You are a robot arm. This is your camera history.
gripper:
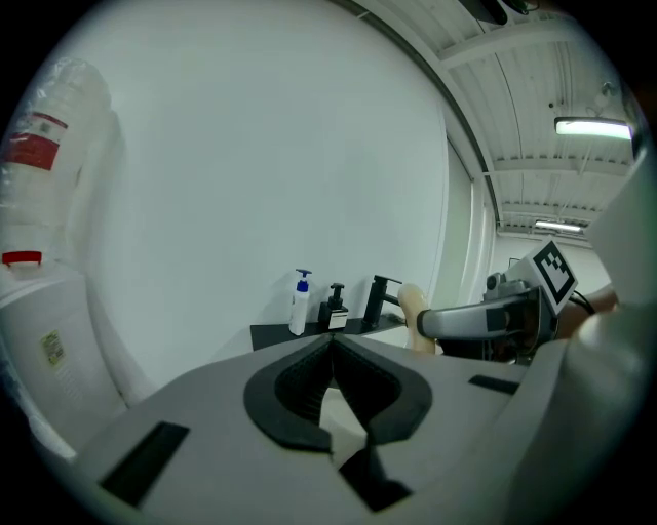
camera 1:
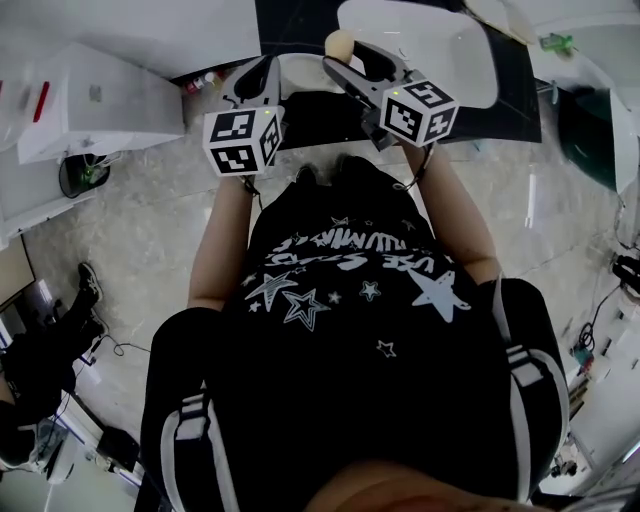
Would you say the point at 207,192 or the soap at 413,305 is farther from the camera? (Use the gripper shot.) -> The point at 207,192, by depth.
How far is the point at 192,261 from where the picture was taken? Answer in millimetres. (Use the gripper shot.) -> Approximately 293 millimetres.
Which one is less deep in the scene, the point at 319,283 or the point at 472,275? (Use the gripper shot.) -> The point at 319,283 is closer to the camera.
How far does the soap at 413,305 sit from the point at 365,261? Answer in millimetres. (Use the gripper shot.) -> The distance is about 425 millimetres.
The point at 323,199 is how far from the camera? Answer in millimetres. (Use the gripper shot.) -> About 438 millimetres from the camera.
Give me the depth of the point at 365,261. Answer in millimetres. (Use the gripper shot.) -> The camera is 550 millimetres from the point at 365,261.
